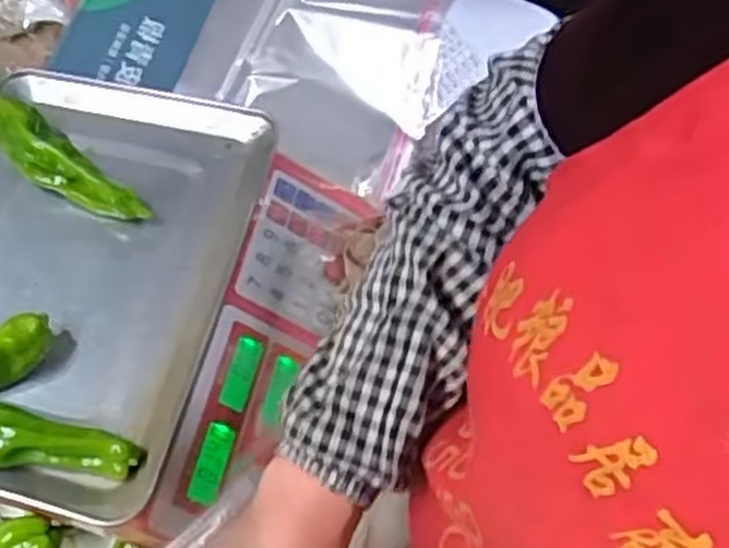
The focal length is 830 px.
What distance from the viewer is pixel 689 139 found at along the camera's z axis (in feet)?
0.946

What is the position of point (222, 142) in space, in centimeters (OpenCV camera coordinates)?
(-11.5, -10.5, 64.9)

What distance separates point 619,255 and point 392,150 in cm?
49.9

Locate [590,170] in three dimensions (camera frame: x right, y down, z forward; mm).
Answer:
(83, -39, 330)

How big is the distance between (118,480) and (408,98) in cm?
48.7

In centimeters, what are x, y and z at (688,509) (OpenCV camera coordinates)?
(9.5, 7.1, 26.8)

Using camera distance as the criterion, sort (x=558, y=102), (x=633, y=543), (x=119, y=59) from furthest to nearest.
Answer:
(x=119, y=59)
(x=558, y=102)
(x=633, y=543)

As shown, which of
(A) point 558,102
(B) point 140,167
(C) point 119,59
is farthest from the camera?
(C) point 119,59

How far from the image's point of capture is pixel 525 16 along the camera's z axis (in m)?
0.805

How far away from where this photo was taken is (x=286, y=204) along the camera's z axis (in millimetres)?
661

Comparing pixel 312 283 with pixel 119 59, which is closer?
pixel 312 283

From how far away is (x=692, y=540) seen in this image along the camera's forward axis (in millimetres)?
268

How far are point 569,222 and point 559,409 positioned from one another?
72mm

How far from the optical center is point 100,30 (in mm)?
758

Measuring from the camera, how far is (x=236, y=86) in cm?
80.4

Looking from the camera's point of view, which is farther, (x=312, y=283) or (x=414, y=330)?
(x=312, y=283)

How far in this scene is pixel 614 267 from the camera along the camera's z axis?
0.994 ft

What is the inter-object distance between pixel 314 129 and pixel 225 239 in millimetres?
221

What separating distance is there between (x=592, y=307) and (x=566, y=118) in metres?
0.124

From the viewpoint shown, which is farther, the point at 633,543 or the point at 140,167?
the point at 140,167

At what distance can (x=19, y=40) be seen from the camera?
81.8 cm

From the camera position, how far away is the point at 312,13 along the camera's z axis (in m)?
0.843

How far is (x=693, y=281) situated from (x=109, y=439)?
0.342m
